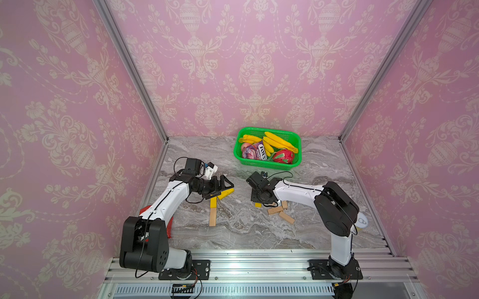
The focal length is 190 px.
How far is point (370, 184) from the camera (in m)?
1.013
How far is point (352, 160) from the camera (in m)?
1.169
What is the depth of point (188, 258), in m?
0.673
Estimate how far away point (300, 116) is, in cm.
113.1
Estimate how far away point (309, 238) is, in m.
0.837
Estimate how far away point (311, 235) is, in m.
0.843
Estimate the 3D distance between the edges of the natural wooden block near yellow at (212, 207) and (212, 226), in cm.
8.6
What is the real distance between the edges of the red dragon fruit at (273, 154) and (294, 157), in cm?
11.4
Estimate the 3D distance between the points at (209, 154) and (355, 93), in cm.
89.8
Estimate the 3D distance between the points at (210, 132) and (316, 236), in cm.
86.0
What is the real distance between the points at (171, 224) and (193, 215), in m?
0.105
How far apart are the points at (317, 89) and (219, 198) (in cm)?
77.4
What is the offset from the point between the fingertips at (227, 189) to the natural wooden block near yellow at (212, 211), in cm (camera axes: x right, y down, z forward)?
-7.7, 11.6, 6.8
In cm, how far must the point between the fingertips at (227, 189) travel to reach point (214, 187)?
10.8
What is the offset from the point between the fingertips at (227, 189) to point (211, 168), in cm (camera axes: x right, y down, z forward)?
-6.6, -10.1, -2.6
